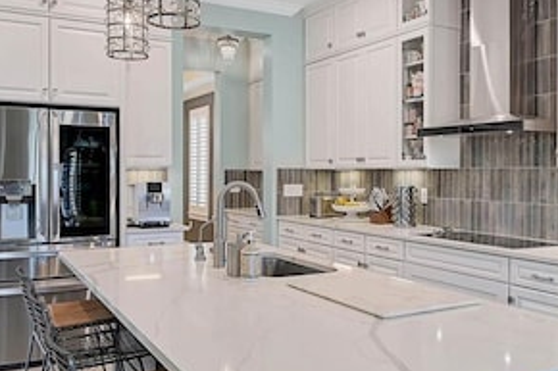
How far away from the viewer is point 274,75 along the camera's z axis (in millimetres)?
5701

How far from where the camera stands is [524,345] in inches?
59.9

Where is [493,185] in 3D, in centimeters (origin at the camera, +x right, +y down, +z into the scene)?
(146, 0, 419)

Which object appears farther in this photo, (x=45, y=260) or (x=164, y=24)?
(x=45, y=260)

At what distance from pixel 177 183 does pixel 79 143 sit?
1.01m

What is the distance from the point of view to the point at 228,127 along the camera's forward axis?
23.9 feet

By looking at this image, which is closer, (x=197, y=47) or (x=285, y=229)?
(x=285, y=229)

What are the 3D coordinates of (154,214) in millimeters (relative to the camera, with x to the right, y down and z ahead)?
(-928, 216, 4755)

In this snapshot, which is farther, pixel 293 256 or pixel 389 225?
pixel 389 225

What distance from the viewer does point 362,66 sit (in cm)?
498

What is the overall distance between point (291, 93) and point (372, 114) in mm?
1129

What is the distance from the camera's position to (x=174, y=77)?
499 centimetres

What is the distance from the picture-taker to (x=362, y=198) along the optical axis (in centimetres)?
550

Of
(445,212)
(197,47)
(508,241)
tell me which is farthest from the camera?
(197,47)

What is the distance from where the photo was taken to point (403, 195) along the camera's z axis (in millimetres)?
4758

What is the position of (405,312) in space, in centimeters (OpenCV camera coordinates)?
(38, 38, 184)

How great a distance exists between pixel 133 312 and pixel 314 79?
13.2 feet

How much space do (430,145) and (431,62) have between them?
0.58 meters

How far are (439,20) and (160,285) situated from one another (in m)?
2.94

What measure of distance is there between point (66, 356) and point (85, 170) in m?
2.75

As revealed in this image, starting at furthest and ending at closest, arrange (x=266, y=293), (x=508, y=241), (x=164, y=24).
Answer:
(x=508, y=241) → (x=164, y=24) → (x=266, y=293)

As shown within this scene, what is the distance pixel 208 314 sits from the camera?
6.15 ft

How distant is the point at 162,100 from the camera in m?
4.73
